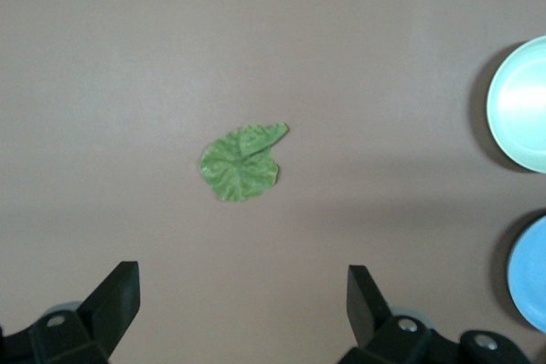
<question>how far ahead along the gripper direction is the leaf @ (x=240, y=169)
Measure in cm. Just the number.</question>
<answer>37.0</answer>
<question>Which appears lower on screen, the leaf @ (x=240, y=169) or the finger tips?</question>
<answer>the finger tips</answer>
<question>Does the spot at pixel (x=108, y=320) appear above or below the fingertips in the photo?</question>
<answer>below</answer>
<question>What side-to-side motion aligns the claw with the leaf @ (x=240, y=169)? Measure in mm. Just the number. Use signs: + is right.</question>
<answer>-30</answer>
